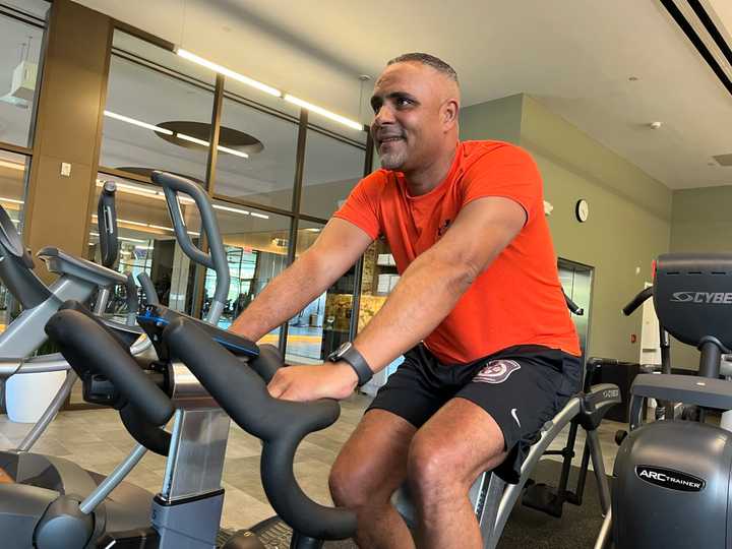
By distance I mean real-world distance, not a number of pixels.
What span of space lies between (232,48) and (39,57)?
175cm

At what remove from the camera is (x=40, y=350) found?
4.62 meters

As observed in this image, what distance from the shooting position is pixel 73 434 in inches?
160

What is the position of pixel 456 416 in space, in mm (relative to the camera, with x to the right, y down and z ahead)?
(182, 283, 1096)

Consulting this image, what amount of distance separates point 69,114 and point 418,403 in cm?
483

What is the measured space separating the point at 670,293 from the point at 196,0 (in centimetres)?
471

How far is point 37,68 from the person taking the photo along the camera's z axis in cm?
482

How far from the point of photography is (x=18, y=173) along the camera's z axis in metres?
4.79

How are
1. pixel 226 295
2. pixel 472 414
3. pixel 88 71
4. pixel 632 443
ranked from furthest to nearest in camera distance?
1. pixel 88 71
2. pixel 226 295
3. pixel 632 443
4. pixel 472 414

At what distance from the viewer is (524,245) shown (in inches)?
51.6

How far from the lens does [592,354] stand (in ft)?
24.7

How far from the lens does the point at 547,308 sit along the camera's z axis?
1328 mm

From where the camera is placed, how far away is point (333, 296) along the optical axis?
25.0 feet

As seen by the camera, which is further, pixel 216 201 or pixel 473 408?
pixel 216 201

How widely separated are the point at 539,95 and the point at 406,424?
567cm

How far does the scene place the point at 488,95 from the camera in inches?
246

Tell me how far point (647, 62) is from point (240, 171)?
4426 millimetres

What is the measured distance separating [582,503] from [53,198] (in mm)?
4789

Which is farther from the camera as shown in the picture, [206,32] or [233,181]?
[233,181]

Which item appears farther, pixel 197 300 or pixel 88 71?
pixel 197 300

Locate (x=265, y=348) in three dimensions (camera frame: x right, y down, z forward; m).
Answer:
(-0.16, 0.12, 0.90)

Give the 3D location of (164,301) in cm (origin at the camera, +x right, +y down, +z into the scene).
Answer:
(-220, 29, 599)

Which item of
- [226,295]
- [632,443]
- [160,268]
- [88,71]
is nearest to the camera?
[632,443]
